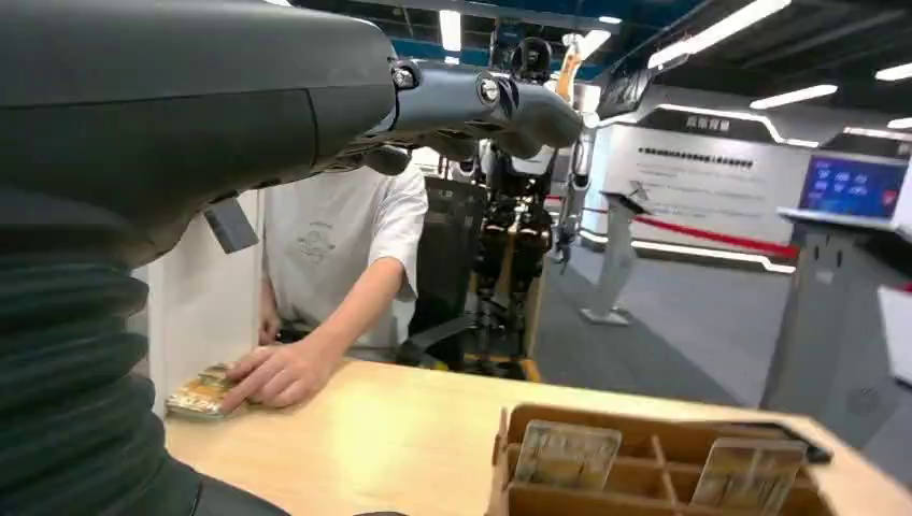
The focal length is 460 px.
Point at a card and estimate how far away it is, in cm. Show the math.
Position in the image: (568, 452)
Edge pixels: (520, 449), (612, 461)
Apparent size = sqrt((612 - 520)^2 + (461 - 449)^2) = 93 px
Actual size: about 5.1 cm
Depth = focal length * actual size / apparent size = 460 * 5.1 / 93 = 25.2 cm
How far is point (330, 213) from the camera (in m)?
0.77
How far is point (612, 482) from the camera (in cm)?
27.3
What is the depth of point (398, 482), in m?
0.42
